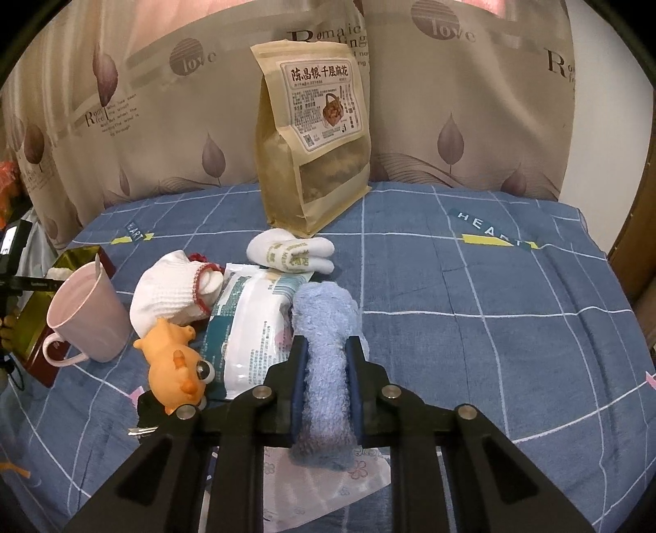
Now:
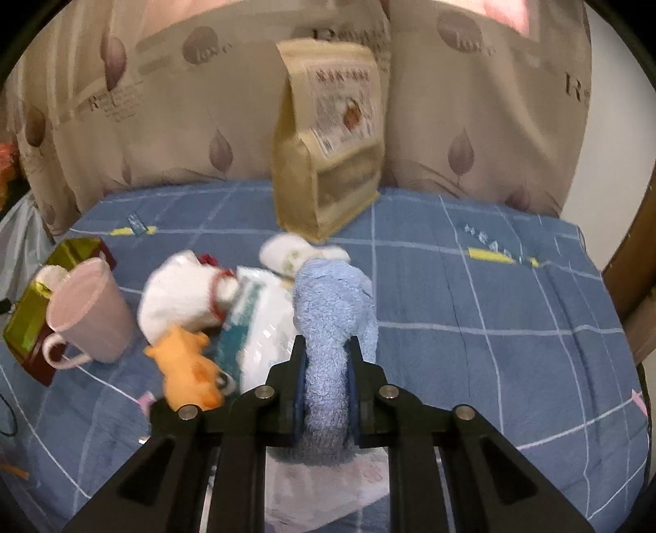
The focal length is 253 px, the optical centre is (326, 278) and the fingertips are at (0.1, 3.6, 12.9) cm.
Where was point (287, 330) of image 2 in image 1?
[269, 319]
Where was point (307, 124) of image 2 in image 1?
[286, 120]
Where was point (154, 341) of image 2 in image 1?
[143, 334]
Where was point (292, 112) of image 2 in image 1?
[270, 110]
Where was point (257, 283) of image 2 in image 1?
[243, 276]
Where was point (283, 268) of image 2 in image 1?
[267, 259]
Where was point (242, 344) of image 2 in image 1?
[227, 334]
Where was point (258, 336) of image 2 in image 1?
[242, 326]
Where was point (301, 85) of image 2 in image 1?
[277, 84]
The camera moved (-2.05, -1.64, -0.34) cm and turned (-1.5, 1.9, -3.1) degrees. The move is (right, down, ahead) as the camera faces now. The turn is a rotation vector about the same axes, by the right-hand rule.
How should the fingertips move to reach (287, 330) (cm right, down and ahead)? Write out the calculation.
In image 1: (269, 319)
Lens distortion: small
With the camera's turn undone = (269, 319) rotated by (1.5, -1.9, 3.1) degrees = (258, 309)
Shift in x = 258 − 287 = -29 px
Pixels from centre = 258 − 326 = -68 px
Depth = (focal length × move right − pixels from centre × move ahead) / shift = (253 × (-2.05) − (-68) × (-0.34)) / (-29) = (-518.65 − 23.12) / (-29) = -541.77 / (-29) = 18.7 cm
Right of the camera ≈ -3.0 cm
Down from the camera ≈ 4.0 cm
From the fingertips = (right, down, depth) − fingertips = (-3.0, 4.0, 18.7) − (0.1, 3.6, 12.9) = (-3.1, 0.4, 5.8) cm
Would the fingertips close on that exact spot? no
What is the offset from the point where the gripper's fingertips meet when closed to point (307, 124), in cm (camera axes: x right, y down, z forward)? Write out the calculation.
In image 1: (286, 120)
Lens distortion: too large to triangulate
Estimated depth ≈ 22.0 cm
Right of the camera ≈ -1.9 cm
Down from the camera ≈ -15.5 cm
From the fingertips = (right, down, depth) − fingertips = (-1.9, -15.5, 22.0) − (0.1, 3.6, 12.9) = (-2.0, -19.1, 9.1) cm
Would the fingertips close on that exact spot? no
